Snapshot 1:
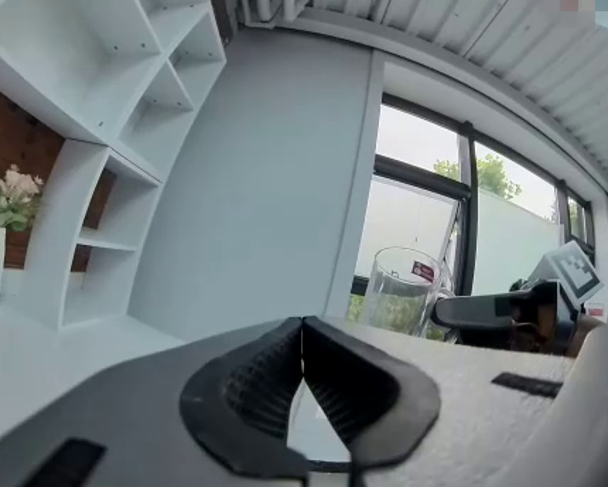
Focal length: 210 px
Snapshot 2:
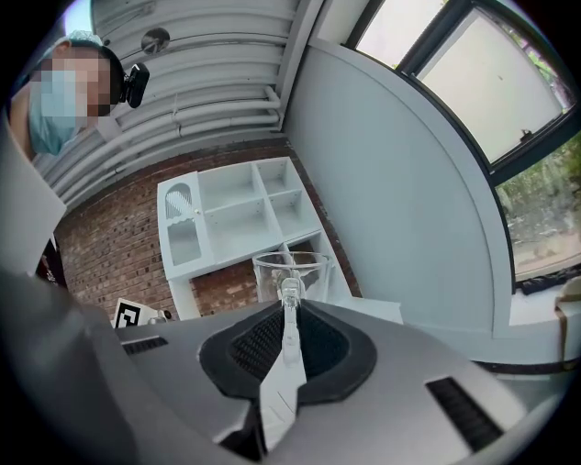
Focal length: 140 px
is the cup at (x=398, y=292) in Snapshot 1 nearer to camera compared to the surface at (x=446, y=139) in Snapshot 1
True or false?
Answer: True.
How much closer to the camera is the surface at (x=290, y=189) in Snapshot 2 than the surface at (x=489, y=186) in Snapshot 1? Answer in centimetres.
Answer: 39.0
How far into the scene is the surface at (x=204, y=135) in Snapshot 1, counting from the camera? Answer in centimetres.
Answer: 104.9
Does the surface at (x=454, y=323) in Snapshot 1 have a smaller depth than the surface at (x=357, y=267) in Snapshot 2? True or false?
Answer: True.
